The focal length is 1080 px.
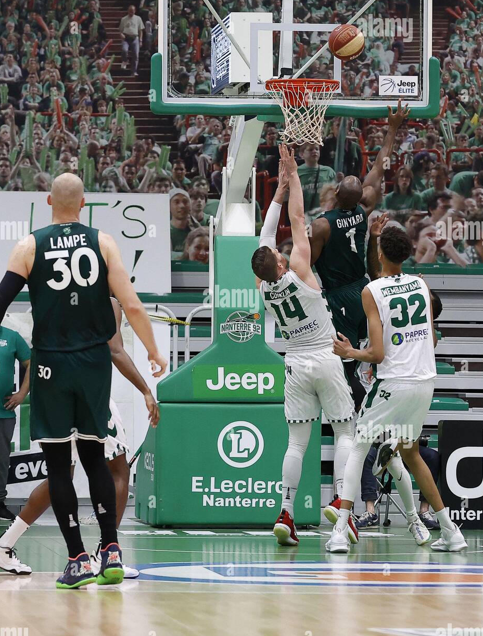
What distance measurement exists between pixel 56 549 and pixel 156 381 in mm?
5127

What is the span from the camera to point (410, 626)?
171 inches

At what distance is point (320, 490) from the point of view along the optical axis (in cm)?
1006

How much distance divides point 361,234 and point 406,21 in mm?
2073

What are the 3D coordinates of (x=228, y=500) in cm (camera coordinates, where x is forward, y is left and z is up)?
(932, 11, -158)

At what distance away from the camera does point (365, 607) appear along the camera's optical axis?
16.2 feet

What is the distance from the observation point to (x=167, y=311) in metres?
13.1

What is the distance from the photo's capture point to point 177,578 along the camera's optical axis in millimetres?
6032

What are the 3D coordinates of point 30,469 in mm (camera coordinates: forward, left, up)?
(11486, 2248, -1617)

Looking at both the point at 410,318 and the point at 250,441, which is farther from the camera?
the point at 250,441

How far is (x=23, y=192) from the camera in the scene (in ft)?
50.6

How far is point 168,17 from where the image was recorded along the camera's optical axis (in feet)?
31.1

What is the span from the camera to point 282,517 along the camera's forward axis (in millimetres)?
7961

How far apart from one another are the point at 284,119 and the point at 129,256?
6.76m

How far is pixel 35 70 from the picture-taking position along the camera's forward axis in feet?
58.8

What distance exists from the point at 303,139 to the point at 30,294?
3.75 metres

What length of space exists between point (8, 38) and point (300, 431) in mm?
12043

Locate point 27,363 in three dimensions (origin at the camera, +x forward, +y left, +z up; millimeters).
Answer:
(10634, 2111, -447)

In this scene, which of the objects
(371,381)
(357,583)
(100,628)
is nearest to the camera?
(100,628)

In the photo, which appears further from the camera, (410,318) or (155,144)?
(155,144)

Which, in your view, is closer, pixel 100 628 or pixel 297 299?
pixel 100 628

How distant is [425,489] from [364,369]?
5.32 meters

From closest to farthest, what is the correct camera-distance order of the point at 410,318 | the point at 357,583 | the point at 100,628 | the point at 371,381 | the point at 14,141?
the point at 100,628 → the point at 357,583 → the point at 410,318 → the point at 371,381 → the point at 14,141
